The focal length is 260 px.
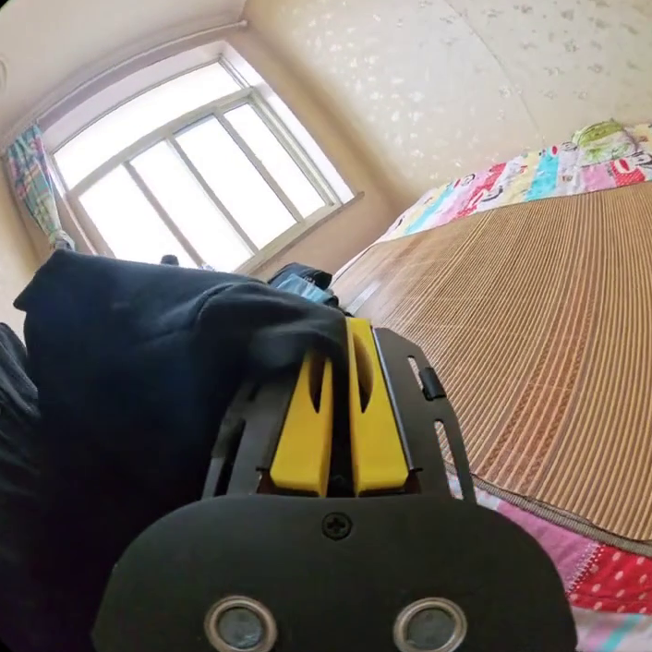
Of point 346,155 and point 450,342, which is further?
point 346,155

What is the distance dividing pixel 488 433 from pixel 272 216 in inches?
89.37

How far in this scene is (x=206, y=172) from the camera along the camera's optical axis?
1907 millimetres

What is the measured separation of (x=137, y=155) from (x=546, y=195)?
2859mm

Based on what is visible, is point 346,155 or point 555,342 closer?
point 555,342

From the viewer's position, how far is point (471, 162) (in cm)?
148.7

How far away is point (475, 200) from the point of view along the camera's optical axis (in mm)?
1080

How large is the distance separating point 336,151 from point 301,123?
16.88 inches

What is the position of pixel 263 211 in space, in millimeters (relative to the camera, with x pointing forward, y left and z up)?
(2113, 550, 999)

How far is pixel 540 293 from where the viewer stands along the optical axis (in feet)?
1.330

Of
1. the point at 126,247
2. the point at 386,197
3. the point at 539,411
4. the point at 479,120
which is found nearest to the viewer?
the point at 539,411

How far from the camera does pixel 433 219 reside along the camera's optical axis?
4.190 feet

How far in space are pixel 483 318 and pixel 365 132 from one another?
7.481 ft

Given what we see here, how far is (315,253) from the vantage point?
213.8cm

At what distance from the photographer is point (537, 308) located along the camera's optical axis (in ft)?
1.267

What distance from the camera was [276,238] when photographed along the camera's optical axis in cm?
211.9

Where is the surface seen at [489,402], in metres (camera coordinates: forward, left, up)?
(0.328, -0.243, -0.112)

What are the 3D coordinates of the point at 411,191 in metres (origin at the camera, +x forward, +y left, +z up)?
(2.098, -0.769, 1.225)

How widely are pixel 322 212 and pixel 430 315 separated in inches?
75.11

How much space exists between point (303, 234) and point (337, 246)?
31.9 cm

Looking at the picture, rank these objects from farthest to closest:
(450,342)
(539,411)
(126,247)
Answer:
(126,247), (450,342), (539,411)

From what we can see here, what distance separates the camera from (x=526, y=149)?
43.74 inches

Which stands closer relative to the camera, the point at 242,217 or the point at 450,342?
the point at 450,342
